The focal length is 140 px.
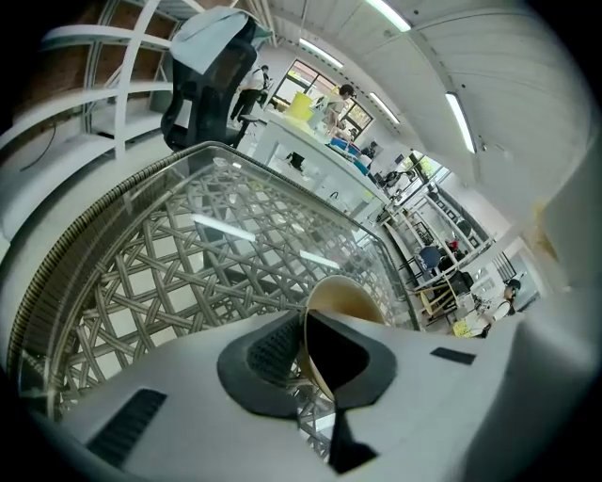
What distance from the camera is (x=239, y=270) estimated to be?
153 millimetres

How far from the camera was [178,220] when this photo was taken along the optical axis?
139 mm

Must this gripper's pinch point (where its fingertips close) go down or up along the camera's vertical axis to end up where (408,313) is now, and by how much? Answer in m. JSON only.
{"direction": "down", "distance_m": 0.143}

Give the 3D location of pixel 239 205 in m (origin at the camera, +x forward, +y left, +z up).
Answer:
(0.213, 0.099, 0.056)

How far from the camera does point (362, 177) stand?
1.621 feet

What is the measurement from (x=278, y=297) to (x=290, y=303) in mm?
16

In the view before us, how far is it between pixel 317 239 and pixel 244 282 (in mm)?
166

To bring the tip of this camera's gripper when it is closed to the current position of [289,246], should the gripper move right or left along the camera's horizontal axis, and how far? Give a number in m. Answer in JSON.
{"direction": "left", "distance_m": 0.027}

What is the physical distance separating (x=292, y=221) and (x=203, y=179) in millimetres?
173

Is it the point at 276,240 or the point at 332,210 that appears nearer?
the point at 276,240

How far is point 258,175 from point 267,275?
0.23m

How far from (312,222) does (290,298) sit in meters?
0.18

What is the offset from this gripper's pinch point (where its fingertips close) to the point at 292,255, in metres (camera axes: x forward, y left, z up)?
(0.103, 0.022, 0.031)

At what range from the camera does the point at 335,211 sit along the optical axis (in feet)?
1.30

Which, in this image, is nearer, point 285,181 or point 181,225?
point 181,225

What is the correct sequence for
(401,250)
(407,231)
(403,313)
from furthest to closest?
(407,231)
(401,250)
(403,313)

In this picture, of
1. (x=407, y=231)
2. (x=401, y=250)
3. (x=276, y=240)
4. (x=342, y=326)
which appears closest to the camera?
(x=342, y=326)

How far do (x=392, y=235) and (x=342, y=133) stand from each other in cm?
326.8

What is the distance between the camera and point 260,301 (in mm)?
145

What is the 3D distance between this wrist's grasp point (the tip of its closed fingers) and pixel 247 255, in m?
0.10

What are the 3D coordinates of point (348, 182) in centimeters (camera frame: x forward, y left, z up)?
(51.1, -18.2, 22.6)

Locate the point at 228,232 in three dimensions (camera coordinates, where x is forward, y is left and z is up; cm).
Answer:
(17.4, 9.6, 1.1)

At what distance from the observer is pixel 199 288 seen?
0.384 feet

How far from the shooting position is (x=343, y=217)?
1.353 ft

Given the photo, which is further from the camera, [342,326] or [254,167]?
[254,167]

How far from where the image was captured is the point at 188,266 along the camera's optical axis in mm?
121

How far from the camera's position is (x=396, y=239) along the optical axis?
10.616ft
